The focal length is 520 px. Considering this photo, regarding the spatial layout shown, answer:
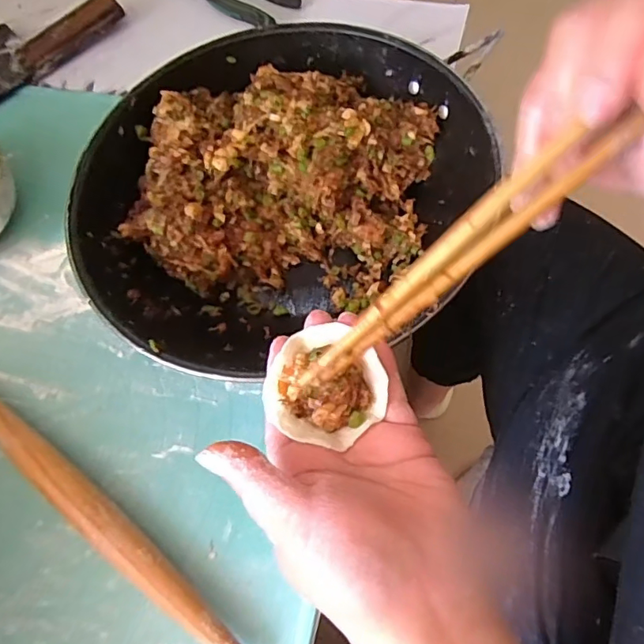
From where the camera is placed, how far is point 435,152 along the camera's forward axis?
0.437 meters

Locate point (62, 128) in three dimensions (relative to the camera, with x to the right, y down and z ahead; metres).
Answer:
(-0.258, -0.197, 0.563)

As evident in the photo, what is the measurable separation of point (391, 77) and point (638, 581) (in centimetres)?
40.9

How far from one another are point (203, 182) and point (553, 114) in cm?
31.0

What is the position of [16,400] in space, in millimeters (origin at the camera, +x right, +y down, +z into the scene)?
(-241, 62, 451)

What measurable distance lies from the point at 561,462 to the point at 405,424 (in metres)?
0.126

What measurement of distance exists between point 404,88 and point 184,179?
200mm

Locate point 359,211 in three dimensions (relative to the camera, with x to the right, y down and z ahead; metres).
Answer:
(0.032, -0.090, 0.421)

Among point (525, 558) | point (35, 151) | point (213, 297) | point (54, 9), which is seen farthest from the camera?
point (54, 9)

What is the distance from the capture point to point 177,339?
382mm

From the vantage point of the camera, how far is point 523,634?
28.2 cm

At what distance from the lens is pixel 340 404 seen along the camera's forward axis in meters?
0.240

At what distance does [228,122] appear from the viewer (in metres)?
0.448

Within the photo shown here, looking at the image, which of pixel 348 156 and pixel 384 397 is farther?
pixel 348 156

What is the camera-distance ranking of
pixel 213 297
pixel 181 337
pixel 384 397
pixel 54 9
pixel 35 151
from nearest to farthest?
1. pixel 384 397
2. pixel 181 337
3. pixel 213 297
4. pixel 35 151
5. pixel 54 9

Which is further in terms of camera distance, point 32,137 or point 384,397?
point 32,137

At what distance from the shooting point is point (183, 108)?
43.4 cm

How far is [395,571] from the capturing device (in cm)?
18.3

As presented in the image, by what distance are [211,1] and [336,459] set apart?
0.586 m

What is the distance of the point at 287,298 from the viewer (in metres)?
0.443

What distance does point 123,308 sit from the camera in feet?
1.253

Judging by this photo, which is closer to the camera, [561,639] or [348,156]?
[561,639]

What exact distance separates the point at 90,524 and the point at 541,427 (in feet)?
1.019
